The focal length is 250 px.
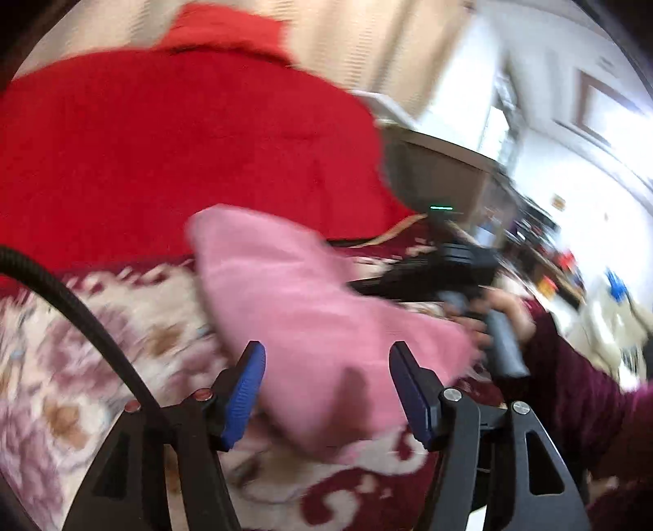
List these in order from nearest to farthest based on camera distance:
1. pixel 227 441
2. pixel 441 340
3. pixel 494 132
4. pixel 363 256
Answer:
pixel 227 441
pixel 441 340
pixel 363 256
pixel 494 132

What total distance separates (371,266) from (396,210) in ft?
1.116

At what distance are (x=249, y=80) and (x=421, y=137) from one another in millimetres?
764

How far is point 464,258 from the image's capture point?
21.6 centimetres

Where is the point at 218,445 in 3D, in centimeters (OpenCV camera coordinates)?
(-3.4, 5.1, 6.1)

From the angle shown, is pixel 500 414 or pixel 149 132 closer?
pixel 500 414

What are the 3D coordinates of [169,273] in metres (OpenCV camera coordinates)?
(-0.220, -0.010, 0.305)

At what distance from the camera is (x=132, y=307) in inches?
9.36

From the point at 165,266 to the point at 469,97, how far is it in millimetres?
2438

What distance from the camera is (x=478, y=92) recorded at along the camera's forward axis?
4.866ft

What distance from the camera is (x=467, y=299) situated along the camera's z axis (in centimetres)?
23.5

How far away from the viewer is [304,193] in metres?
0.546

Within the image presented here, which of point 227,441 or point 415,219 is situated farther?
point 415,219

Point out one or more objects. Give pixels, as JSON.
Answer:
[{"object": "pink corduroy garment", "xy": [310, 311]}, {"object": "floral blanket", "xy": [82, 351]}]

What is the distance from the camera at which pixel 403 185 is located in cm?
96.4

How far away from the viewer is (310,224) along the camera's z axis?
551 mm

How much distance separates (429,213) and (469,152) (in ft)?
2.575

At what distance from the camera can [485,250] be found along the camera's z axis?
220 millimetres
